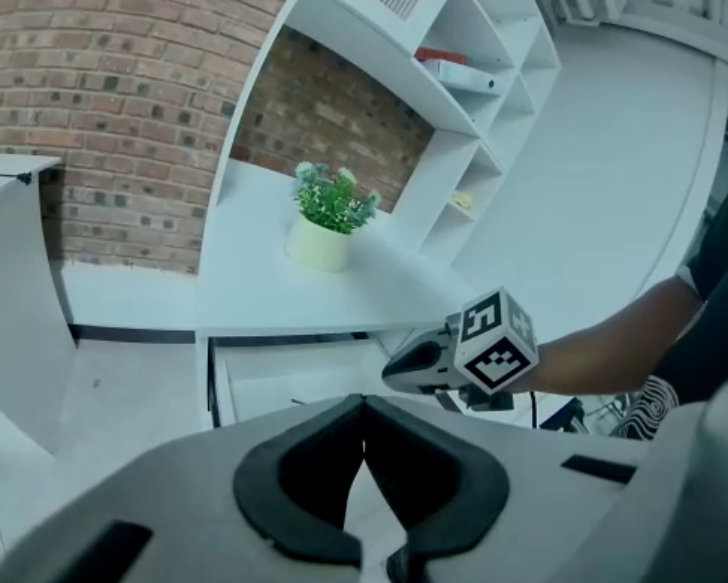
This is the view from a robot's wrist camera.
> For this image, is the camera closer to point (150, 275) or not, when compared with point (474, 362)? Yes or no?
No
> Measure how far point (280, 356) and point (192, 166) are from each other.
Close to 668 mm.
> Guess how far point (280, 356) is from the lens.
It's about 384 mm away.
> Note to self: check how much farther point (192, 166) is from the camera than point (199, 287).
My estimate is 316 mm.
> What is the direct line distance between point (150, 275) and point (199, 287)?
About 742 mm.
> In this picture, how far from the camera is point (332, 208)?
About 369 mm.
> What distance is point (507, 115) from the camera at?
Close to 780 mm.
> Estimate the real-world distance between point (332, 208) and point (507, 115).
About 1067 mm apart.
